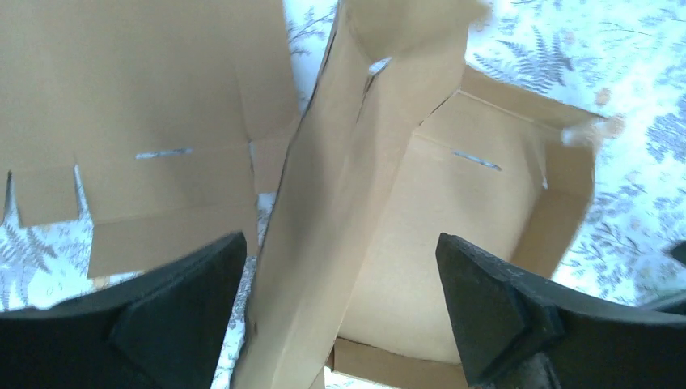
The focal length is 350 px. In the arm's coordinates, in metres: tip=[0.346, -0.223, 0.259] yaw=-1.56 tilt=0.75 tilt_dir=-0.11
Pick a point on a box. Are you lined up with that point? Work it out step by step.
Box: pixel (137, 77)
Going straight down, the gripper lands at: (317, 187)
Error right in the image: about -0.183 m
Error up in the image: about 0.114 m
Image right, in the arm's axes = (cos(yaw), sin(yaw)) = (cos(-1.56), sin(-1.56)) = (0.011, -1.000)
Image up, in the arm's axes = (-sin(yaw), cos(yaw)) = (1.000, 0.011)
Move = error right * image right + error up * image up = -0.183 * (0.011, -1.000) + 0.114 * (1.000, 0.011) = (0.112, 0.184) m
Goal = tip + move = (0.346, -0.223) + (0.112, 0.184) = (0.458, -0.039) m
Distance to move = sqrt(0.112^2 + 0.184^2) = 0.215 m
Lined up (within 0.02 m)? 0.215 >= 0.02, so no
